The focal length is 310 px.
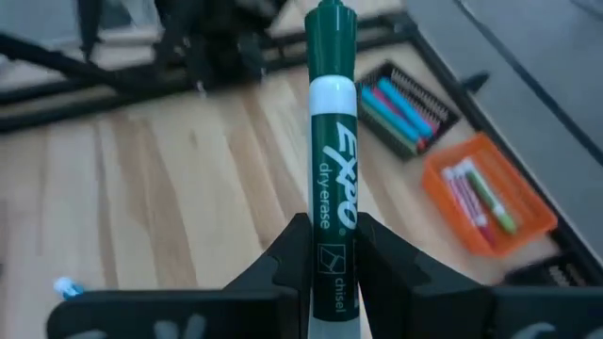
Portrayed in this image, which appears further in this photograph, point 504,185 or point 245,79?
point 245,79

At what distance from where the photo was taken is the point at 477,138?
17.54 inches

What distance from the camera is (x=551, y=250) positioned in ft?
1.413

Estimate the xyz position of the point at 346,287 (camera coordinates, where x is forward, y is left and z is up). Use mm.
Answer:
(89, -13, -34)

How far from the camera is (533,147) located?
155.4 cm

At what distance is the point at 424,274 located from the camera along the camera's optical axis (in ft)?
0.208

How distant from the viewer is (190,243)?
0.399m

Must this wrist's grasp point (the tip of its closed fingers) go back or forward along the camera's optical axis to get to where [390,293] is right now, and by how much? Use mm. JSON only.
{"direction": "back", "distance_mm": 41}

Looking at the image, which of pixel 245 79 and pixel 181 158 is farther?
pixel 245 79

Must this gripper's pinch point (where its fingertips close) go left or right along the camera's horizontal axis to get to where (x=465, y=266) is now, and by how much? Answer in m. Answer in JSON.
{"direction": "right", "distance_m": 0.212}

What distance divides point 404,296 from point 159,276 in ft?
1.276

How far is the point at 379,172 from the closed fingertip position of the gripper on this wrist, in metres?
0.375

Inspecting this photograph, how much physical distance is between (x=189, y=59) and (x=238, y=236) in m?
0.300

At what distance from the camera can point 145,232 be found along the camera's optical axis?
0.401m

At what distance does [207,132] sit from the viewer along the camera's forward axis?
1.564ft

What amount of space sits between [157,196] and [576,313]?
0.454 m

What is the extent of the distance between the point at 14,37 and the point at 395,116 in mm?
503

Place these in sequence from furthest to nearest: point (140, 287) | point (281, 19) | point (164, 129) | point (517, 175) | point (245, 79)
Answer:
point (281, 19) → point (245, 79) → point (164, 129) → point (517, 175) → point (140, 287)

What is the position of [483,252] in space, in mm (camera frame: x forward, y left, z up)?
(385, -231, -104)

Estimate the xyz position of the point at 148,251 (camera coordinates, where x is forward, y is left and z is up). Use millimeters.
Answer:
(390, 198, -104)

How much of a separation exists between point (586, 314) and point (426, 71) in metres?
0.608

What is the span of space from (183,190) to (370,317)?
0.395m

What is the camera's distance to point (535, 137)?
5.193 ft

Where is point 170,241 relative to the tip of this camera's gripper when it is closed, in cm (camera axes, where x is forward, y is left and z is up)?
(28.9, 18.3, -7.4)

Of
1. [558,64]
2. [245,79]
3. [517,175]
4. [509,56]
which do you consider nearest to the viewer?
[517,175]

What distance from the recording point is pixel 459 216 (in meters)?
0.400

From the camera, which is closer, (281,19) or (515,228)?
(515,228)
